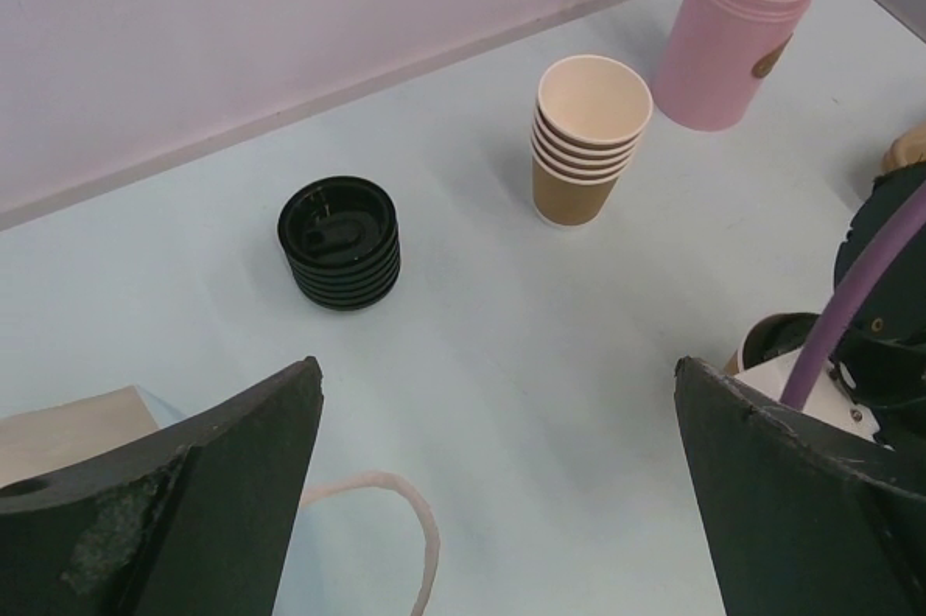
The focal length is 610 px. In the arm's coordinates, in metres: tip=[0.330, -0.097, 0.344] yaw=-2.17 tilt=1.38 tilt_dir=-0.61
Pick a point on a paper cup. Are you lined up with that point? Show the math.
Paper cup: pixel (596, 100)
Going straight down, the gripper lands at: (480, 544)
Error right in the image ≈ 0.093 m
Error up in the image ≈ 0.334 m
Image right, in the arm's axes = (cos(yaw), sin(yaw)) = (cos(-2.17), sin(-2.17)) = (-0.564, -0.826)
Image up, in the arm's axes = (-sin(yaw), cos(yaw)) = (0.826, -0.564)
Move = error right × image right + error up × image up = 0.093 × (-0.564, -0.826) + 0.334 × (0.826, -0.564) = (0.223, -0.265) m
Target = tip + move = (0.330, -0.097) + (0.223, -0.265) = (0.553, -0.362) m
Distance to move = √(0.223² + (-0.265)²) = 0.346 m
Lined up (within 0.02 m)? 0.346 ≥ 0.02, so no
